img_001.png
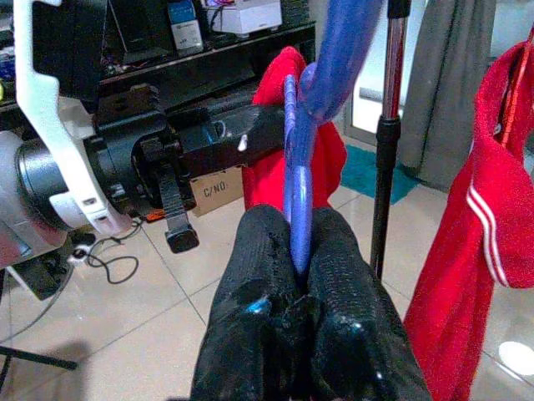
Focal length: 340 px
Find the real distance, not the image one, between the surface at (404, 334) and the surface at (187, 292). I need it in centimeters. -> 105.7 cm
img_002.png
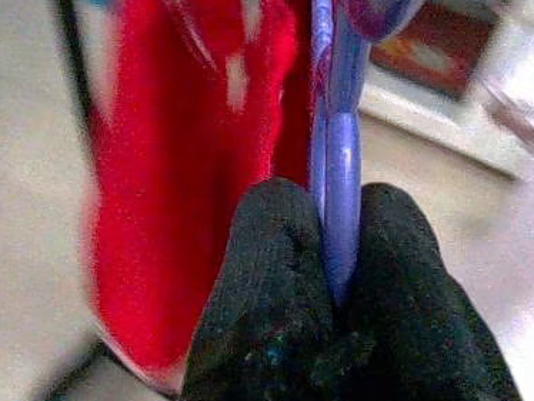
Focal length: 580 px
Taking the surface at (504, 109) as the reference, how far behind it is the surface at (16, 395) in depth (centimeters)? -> 39.3 cm
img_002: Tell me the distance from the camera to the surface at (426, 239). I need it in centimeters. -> 7.9 cm
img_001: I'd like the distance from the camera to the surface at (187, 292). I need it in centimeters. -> 104.5 cm
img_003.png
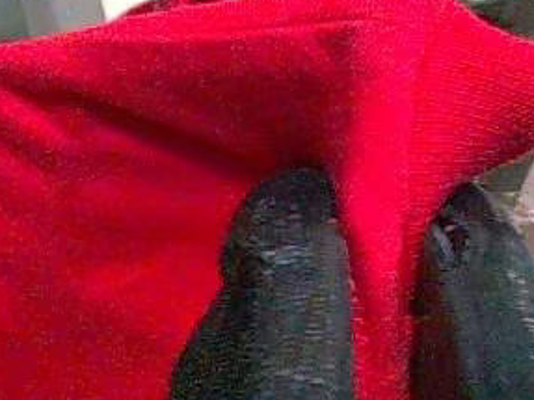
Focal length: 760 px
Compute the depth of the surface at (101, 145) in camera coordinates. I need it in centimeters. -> 11.0 cm
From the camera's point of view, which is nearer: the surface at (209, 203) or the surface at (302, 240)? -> the surface at (302, 240)
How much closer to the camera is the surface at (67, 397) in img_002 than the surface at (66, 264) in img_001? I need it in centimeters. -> 38.2 cm
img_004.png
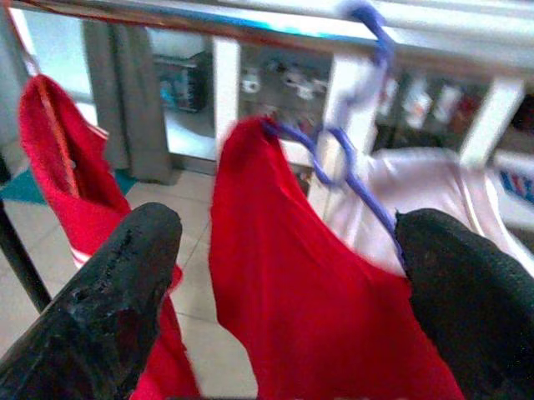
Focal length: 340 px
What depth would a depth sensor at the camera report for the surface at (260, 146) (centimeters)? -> 25.2 cm
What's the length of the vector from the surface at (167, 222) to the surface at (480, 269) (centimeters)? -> 7.4 cm
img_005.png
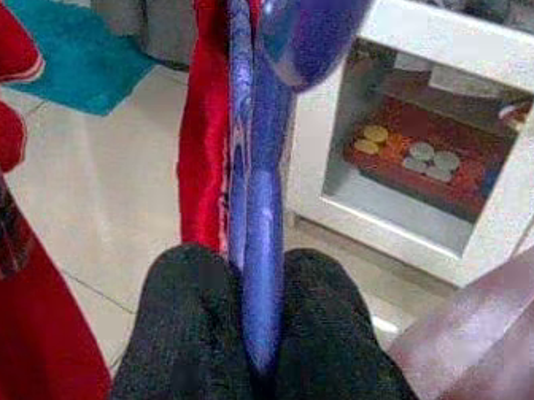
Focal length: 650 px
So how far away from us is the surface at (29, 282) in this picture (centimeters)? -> 46.2 cm
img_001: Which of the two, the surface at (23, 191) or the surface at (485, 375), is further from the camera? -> the surface at (485, 375)
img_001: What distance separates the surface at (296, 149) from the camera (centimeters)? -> 6.8 cm
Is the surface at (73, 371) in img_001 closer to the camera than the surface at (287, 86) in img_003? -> no
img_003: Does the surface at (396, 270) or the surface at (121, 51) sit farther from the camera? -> the surface at (121, 51)
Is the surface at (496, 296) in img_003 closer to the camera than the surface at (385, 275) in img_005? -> yes
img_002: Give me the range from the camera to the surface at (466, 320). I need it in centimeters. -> 6.7 cm
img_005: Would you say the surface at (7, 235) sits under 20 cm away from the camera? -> no
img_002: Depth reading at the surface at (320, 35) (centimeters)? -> 12.6 cm
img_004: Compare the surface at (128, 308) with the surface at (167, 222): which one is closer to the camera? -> the surface at (128, 308)
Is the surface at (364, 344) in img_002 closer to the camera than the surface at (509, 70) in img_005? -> yes
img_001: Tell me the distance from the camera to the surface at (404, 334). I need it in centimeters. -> 6.2 cm
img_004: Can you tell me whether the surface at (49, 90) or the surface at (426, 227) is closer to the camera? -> the surface at (426, 227)
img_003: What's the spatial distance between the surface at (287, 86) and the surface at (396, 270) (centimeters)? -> 2.4 cm
